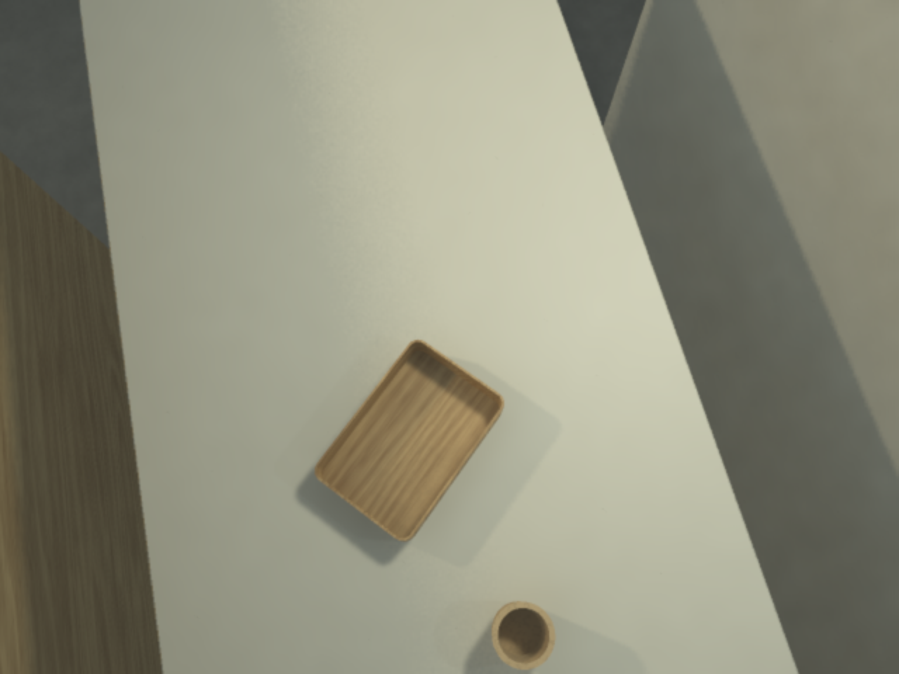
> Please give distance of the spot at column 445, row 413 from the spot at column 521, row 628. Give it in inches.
About 8 inches.
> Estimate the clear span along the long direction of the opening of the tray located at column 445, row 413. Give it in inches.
About 6 inches.
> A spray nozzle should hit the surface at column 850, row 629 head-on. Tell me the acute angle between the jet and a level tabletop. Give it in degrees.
About 0°.
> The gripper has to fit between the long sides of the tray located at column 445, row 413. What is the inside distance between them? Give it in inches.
About 4 inches.
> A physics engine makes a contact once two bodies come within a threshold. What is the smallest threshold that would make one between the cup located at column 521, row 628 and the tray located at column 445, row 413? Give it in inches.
About 4 inches.
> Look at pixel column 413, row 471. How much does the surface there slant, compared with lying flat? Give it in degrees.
About 0°.
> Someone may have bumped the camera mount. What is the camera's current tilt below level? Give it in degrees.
About 73°.
